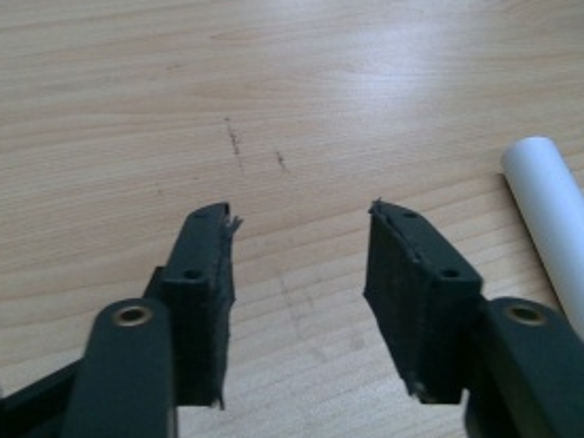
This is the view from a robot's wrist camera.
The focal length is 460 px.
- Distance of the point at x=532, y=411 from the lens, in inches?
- 2.2 in
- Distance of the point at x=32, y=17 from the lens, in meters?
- 0.299 m
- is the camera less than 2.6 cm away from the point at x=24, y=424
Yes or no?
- no
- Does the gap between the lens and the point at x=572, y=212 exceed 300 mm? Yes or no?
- no
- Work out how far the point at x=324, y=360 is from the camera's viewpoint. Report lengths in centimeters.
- 17.8 cm
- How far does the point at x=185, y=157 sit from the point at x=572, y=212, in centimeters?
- 18.1 cm
